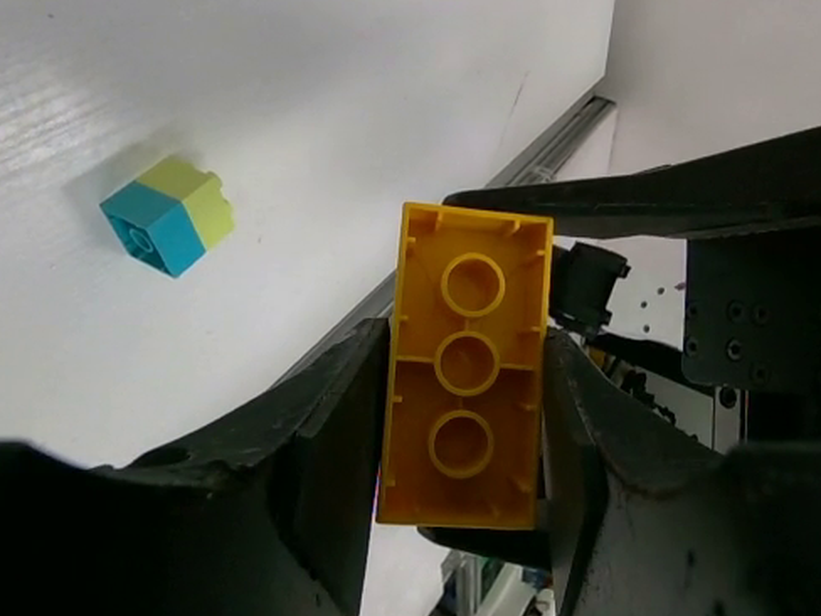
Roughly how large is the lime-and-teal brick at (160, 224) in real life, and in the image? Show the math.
Actual size ~ 5.2 cm
Opposite edges: (127, 248), (219, 183)
Apparent size = sqrt((219 - 127)**2 + (248 - 183)**2) = 113 px
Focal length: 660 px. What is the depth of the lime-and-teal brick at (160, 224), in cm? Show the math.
Distance from the camera = focal length * actual size / apparent size = 660 * 5.2 / 113 = 30.4 cm
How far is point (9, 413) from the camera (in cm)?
27.8
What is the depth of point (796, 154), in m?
0.13
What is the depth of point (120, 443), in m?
0.34
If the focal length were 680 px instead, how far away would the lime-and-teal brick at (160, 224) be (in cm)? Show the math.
Distance from the camera = focal length * actual size / apparent size = 680 * 5.2 / 113 = 31.3 cm
